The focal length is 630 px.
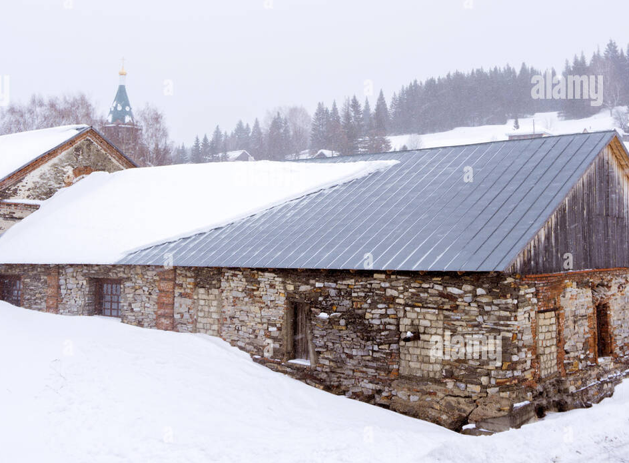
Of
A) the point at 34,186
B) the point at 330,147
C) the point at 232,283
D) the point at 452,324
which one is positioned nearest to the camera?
the point at 452,324

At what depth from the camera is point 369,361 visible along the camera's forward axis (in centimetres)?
1218

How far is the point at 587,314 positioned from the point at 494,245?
357 centimetres

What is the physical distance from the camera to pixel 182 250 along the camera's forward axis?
48.7 feet

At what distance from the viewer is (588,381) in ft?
43.2

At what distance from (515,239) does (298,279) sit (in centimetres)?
426

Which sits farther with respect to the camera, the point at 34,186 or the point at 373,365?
the point at 34,186

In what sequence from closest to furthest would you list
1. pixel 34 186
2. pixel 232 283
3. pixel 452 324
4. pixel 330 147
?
pixel 452 324 < pixel 232 283 < pixel 34 186 < pixel 330 147

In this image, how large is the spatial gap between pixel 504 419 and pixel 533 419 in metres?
0.87

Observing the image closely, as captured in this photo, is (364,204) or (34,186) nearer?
(364,204)

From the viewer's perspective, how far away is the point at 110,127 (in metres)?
43.0

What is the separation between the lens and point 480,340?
11088mm

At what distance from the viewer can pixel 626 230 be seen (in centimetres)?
1441

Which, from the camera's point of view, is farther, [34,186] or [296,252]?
[34,186]

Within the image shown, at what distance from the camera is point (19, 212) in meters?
20.6

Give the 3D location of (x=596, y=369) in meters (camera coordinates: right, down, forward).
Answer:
(5.71, 2.81, 13.45)

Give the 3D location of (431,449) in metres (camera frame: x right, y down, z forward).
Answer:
(1.61, 3.03, 9.05)

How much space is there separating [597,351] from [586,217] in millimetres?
2966

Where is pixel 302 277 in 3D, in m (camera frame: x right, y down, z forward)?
(-0.24, 0.92, 12.88)

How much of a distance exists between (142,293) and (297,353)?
4.34 meters

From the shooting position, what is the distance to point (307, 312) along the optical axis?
12990mm

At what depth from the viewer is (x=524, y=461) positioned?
863cm

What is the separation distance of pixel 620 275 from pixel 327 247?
6659mm
